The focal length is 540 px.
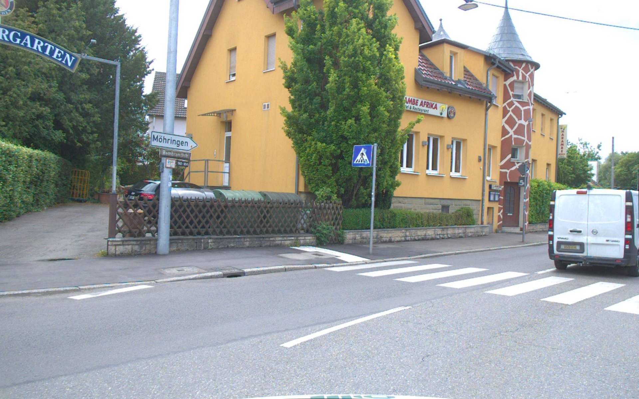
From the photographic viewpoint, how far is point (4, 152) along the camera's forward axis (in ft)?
50.5

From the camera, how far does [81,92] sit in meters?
24.4

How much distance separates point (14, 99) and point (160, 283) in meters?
15.9

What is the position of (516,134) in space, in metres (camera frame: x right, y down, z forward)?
(9.51, -2.92, 26.61)

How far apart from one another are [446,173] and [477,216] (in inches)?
119

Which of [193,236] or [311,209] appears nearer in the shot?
[193,236]

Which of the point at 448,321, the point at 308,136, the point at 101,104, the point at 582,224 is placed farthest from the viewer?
the point at 101,104

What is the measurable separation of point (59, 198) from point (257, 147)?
9.97m

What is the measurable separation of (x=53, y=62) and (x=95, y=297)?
202 inches

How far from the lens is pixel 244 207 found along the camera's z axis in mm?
13993

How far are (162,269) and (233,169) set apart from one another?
11.5 metres

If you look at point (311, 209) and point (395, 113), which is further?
point (395, 113)

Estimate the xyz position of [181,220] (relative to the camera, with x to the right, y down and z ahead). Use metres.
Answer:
(-3.41, 0.56, 12.78)

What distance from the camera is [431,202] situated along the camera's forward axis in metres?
22.4

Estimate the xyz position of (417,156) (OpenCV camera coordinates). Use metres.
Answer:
(3.79, -1.55, 22.01)

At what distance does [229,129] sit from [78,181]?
9549 millimetres

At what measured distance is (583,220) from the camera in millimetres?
12247

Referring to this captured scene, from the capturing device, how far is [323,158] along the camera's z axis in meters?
16.7

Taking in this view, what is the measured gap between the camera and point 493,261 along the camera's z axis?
14.8 m

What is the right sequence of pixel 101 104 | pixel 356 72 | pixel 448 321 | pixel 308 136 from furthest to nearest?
1. pixel 101 104
2. pixel 308 136
3. pixel 356 72
4. pixel 448 321

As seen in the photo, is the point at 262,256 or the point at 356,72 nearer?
the point at 262,256

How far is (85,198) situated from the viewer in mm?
27180

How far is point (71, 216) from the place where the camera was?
19.5 metres
